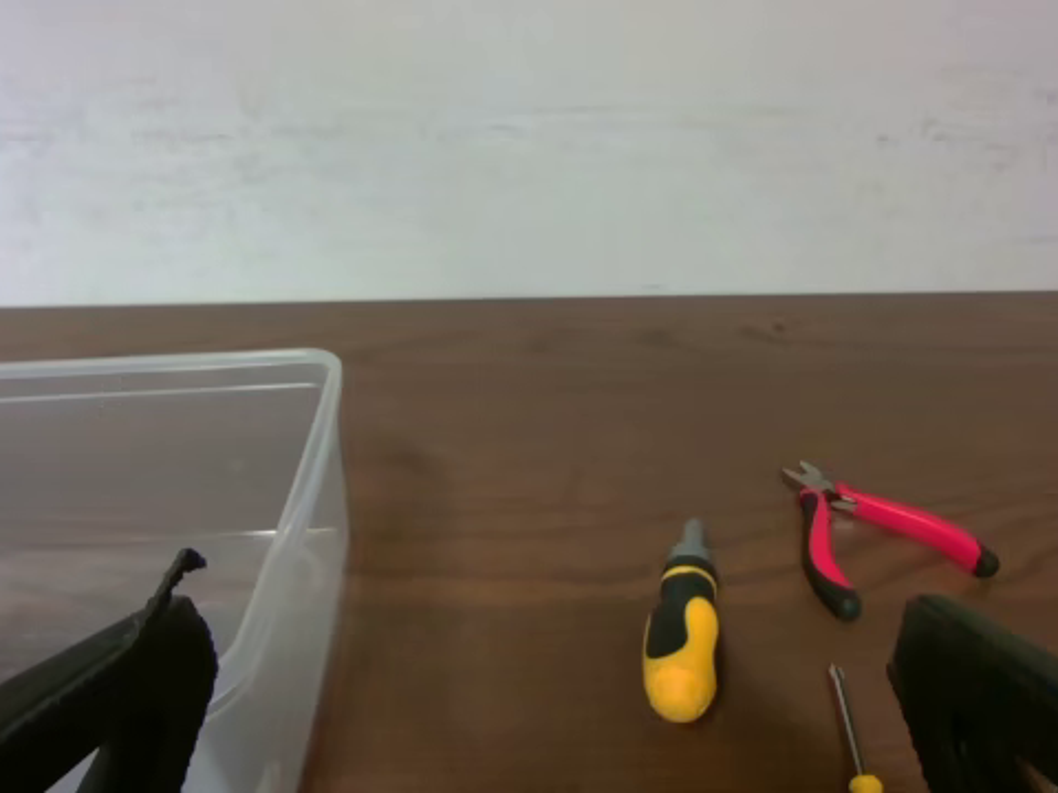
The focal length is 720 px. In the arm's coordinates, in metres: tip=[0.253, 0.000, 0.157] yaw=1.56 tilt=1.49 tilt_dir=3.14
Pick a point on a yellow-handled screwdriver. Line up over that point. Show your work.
Yellow-handled screwdriver: at (682, 624)
Going straight down, the gripper lands: below the picture
Gap right in the picture ~ 0.045 m
Gap up in the picture ~ 0.130 m
Picture right, in the arm's axes = (cos(yaw), sin(yaw)) = (cos(1.56), sin(1.56)) = (0.011, 1.000)
Picture up, in the arm's axes = (-sin(yaw), cos(yaw)) = (-1.000, 0.011)
Move = gap right * picture right + gap up * picture up = 0.045 * (0.011, 1.000) + 0.130 * (-1.000, 0.011) = (-0.130, 0.046) m
Target = tip + move = (0.253, 0.000) + (-0.130, 0.046) = (0.123, 0.046) m
Length of the move = sqrt((-0.130)**2 + 0.046**2) = 0.138 m
Already lined up (within 0.02 m)? 0.138 >= 0.02, so no
